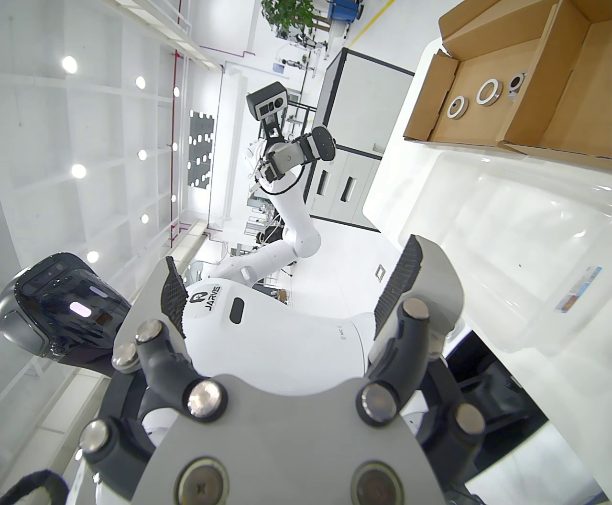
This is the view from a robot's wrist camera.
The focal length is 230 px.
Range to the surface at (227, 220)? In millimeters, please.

Its depth is about 6586 mm.

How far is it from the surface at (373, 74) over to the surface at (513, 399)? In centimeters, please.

My estimate is 123.1 cm.

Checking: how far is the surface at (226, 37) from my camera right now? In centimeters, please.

The surface at (226, 37) sits about 482.3 cm away.

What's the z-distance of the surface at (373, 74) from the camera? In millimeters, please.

About 933 mm.

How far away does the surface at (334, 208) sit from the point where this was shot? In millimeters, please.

Around 1157 mm.

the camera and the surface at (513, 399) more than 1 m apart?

No.

